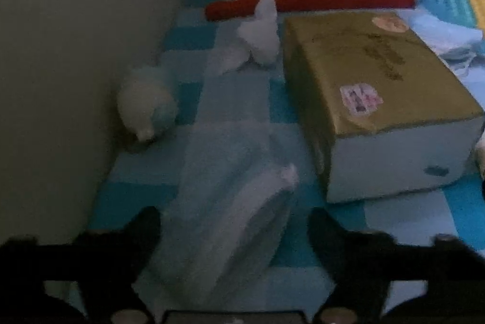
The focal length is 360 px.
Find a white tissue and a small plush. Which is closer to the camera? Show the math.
White tissue: at (257, 42), depth ≈ 29.5 cm
Small plush: at (146, 100), depth ≈ 22.6 cm
Comparison: 22.6 < 29.5
Closer to the camera: small plush
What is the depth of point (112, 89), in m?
0.241
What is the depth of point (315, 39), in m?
0.216
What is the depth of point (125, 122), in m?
0.232
